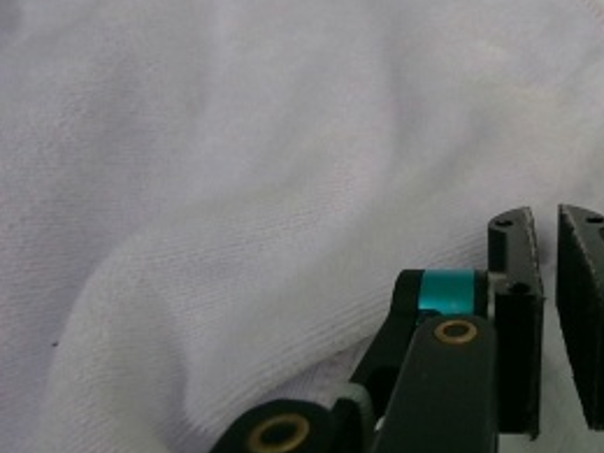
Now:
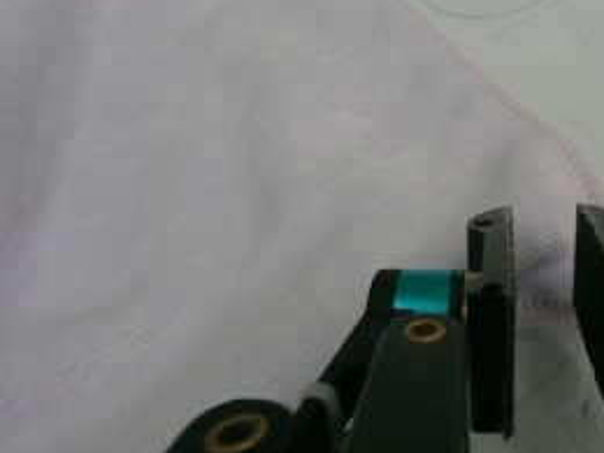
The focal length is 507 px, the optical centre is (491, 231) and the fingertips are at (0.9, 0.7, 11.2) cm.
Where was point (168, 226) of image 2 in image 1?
[323, 129]
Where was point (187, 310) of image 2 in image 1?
[343, 203]
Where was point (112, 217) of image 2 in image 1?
[271, 117]
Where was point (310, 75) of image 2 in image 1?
[450, 3]
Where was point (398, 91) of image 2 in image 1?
[533, 29]
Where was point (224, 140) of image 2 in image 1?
[370, 56]
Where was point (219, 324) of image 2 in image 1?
[372, 217]
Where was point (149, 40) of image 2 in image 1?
out of view
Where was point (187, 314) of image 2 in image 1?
[343, 207]
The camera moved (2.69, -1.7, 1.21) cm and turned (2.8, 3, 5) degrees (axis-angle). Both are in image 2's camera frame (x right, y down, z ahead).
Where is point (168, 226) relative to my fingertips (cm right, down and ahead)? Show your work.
Same point in image 1: (323, 129)
Lens distortion: small
With the camera's turn undone = (323, 129) rotated by (-2.8, -3, -5) degrees = (287, 169)
Disparity in x = 287 − 168 = 119 px
Pixels from centre = 287 − 491 = -204 px
Depth = (focal length × move right − pixels from centre × move ahead) ÷ disparity = (507 × 2.69 − (-204) × 1.21) ÷ 119 = (1363.83 − (-246.84)) ÷ 119 = 1610.67 ÷ 119 = 13.5 cm
Right of the camera = (x − centre x) × depth ÷ focal length = (168 − 491) × 13.5 ÷ 507 = -8.6 cm
Down from the camera = (y − centre y) × depth ÷ focal length = (226 − 231) × 13.5 ÷ 507 = -0.1 cm
From the fingertips = (right, down, depth) − fingertips = (-8.6, -0.1, 13.5) − (0.9, 0.7, 11.2) = (-9.5, -0.8, 2.3) cm
If I closed now, would that point be between the fingertips? no
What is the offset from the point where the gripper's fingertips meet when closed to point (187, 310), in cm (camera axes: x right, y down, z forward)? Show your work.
Same point in image 1: (343, 203)
Lens distortion: small
With the camera's turn undone = (343, 203) rotated by (-2.8, -3, -5) degrees = (313, 242)
Disparity in x = 313 − 187 = 126 px
Pixels from centre = 313 − 491 = -178 px
Depth = (focal length × move right − pixels from centre × move ahead) ÷ disparity = (507 × 2.69 − (-178) × 1.21) ÷ 126 = (1363.83 − (-215.38)) ÷ 126 = 1579.21 ÷ 126 = 12.5 cm
Right of the camera = (x − centre x) × depth ÷ focal length = (187 − 491) × 12.5 ÷ 507 = -7.5 cm
Down from the camera = (y − centre y) × depth ÷ focal length = (310 − 231) × 12.5 ÷ 507 = 1.9 cm
From the fingertips = (right, down, depth) − fingertips = (-7.5, 1.9, 12.5) − (0.9, 0.7, 11.2) = (-8.4, 1.2, 1.3) cm
If I closed now, would that point be between the fingertips? no
